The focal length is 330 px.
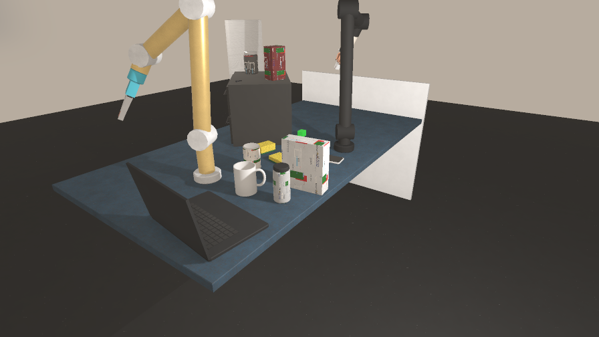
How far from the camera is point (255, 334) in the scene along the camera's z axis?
4.614ft

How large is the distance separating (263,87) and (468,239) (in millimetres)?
1518

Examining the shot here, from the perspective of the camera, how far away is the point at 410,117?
2223 mm

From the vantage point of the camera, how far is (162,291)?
63.97 inches

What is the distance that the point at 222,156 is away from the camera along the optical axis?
160.7 cm

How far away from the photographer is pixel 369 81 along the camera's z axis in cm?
230.1

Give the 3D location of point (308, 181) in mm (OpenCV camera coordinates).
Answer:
(34, 50, 1256)

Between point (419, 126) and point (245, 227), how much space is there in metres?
1.59

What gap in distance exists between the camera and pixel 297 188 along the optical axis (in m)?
1.30

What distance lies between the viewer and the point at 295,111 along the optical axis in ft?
7.70

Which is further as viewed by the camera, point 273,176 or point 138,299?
point 138,299

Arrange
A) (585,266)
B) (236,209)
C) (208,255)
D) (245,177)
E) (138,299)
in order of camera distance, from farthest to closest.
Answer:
(585,266) > (138,299) > (245,177) > (236,209) > (208,255)

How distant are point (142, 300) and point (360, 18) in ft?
5.66

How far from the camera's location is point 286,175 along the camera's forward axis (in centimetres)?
115.2

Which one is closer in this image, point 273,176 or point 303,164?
point 273,176

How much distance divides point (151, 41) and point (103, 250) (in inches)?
51.74

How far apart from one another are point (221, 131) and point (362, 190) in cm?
119.6

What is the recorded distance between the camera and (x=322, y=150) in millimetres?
1176

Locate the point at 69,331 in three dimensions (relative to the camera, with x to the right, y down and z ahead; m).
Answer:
(-0.992, 0.704, 1.418)

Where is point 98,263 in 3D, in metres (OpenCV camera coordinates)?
(-1.107, 0.521, 1.814)

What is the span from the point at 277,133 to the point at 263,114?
0.402ft

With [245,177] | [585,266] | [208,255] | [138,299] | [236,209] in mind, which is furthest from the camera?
[585,266]

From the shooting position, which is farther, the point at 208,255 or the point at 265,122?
the point at 265,122
